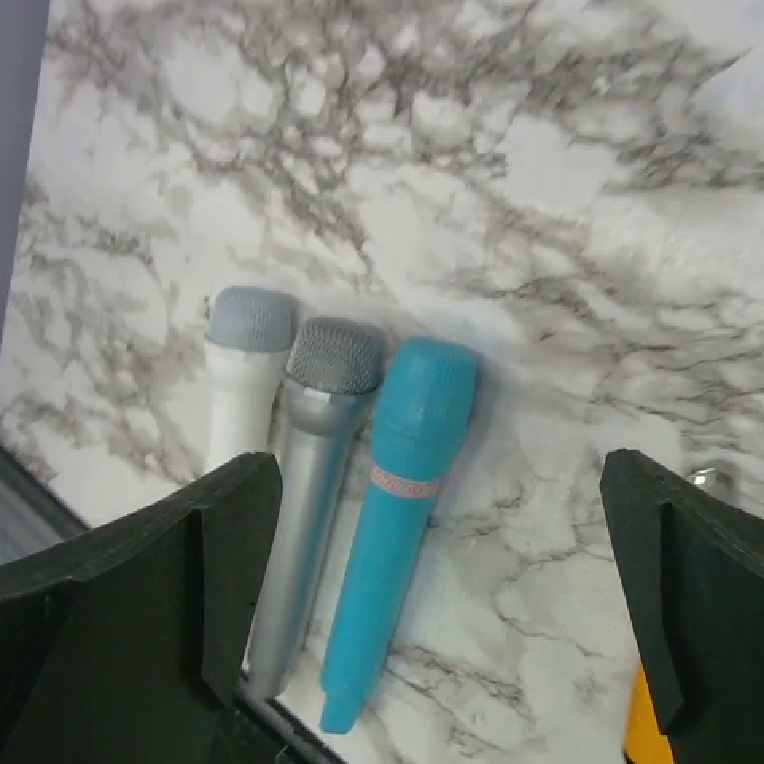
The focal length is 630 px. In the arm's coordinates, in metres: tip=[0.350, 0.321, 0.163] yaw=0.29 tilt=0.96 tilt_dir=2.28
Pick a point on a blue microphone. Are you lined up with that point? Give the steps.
Blue microphone: at (424, 405)
Going straight down, the gripper lands at: (619, 420)
Offset right in the image ≈ -0.075 m
Offset up in the image ≈ 0.008 m
Image right, in the arm's axes = (cos(yaw), sin(yaw)) = (cos(0.29), sin(0.29)) = (0.958, 0.286)
Image up, in the arm's axes = (-sin(yaw), cos(yaw)) = (-0.286, 0.958)
Move = offset right · image right + offset up · image up = -0.075 · (0.958, 0.286) + 0.008 · (-0.286, 0.958) = (-0.074, -0.014) m
Target = tip + move = (0.350, 0.321) + (-0.074, -0.014) = (0.276, 0.307) m
Distance to move = √((-0.074)² + (-0.014)²) = 0.075 m
Lined up (within 0.02 m)? 0.075 ≥ 0.02, so no
